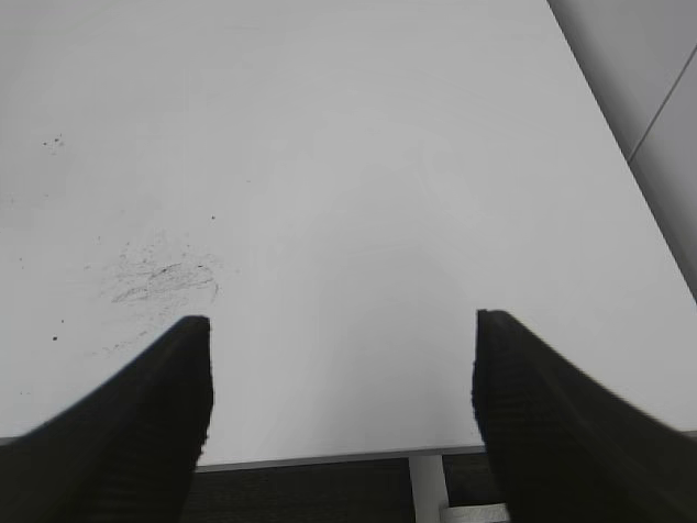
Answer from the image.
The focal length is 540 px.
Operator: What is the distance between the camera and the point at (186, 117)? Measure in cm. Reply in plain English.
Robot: The depth is 49.1 centimetres.
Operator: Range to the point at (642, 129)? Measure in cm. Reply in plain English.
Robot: The camera is 47.4 centimetres from the point at (642, 129).
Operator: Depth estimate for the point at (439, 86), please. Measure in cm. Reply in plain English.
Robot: Around 51.4 centimetres.
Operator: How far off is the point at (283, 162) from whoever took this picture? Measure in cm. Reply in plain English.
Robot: Looks like 46.1 centimetres.
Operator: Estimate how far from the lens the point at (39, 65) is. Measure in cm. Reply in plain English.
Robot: 52.9 centimetres.
